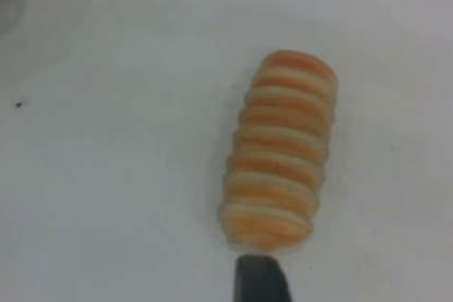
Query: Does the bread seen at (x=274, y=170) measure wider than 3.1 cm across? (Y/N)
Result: Y
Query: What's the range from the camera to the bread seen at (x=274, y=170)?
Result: 42.1 cm
